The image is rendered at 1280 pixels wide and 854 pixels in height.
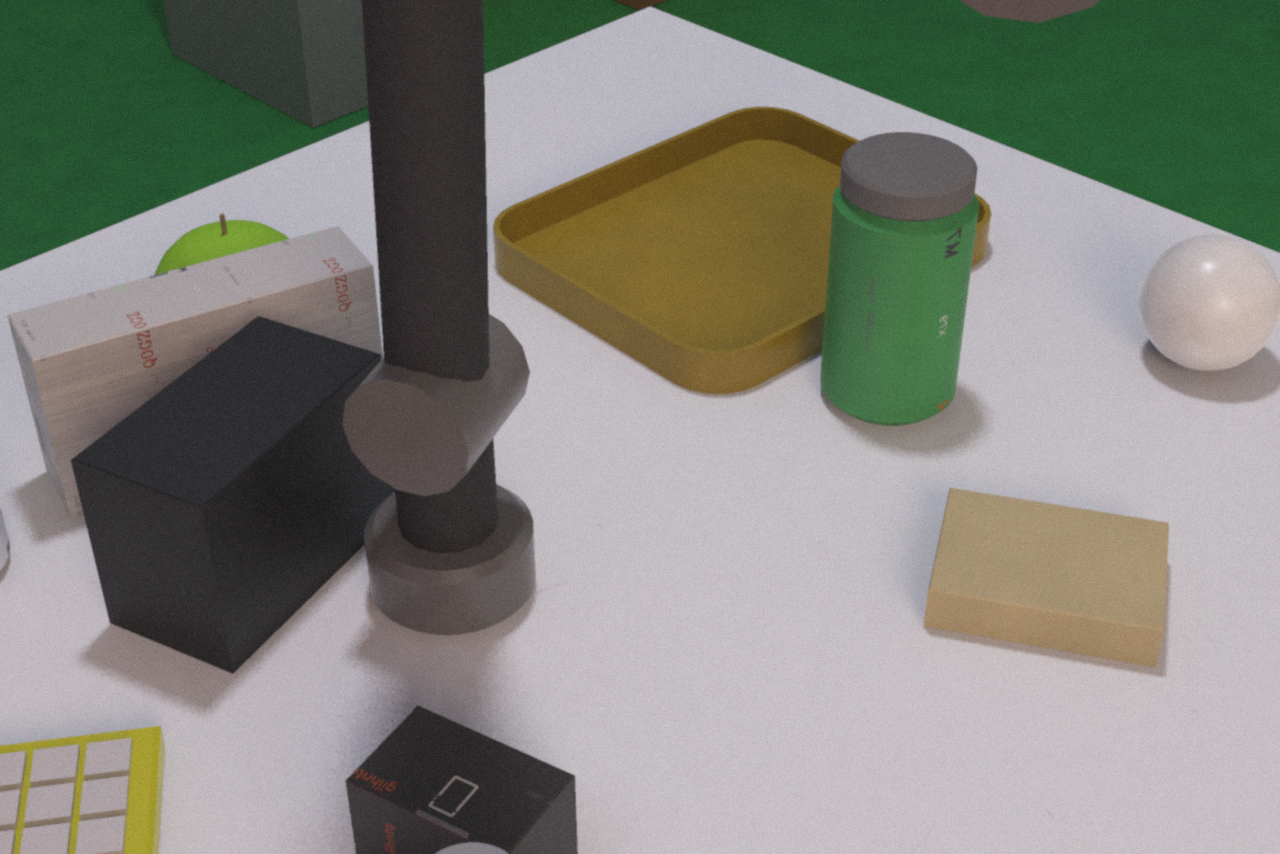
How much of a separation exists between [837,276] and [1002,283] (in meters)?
0.172

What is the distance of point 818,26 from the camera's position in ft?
9.313

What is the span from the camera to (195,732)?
0.683m

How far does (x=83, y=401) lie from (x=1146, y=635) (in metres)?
0.453

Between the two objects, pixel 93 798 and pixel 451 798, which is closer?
pixel 451 798

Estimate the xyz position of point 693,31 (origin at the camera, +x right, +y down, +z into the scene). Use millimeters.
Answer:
(37, -271, 1214)

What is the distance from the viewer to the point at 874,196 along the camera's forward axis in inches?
30.46

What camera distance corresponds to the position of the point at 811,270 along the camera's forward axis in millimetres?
953

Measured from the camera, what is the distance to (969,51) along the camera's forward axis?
276.1 centimetres

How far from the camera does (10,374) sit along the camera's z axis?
0.880m

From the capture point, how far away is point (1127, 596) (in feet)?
2.343

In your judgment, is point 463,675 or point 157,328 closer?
point 463,675

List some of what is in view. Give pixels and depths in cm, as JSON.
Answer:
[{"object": "box", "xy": [230, 493], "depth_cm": 67.1}, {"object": "ball", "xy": [1210, 302], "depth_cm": 83.8}]

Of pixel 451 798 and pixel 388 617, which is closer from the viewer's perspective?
pixel 451 798

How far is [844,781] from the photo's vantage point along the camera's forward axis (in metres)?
0.662

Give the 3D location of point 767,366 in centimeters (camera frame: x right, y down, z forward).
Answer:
(6.3, -3.0, 87.0)

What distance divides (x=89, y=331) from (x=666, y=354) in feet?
0.893

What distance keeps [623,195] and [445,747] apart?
18.87 inches
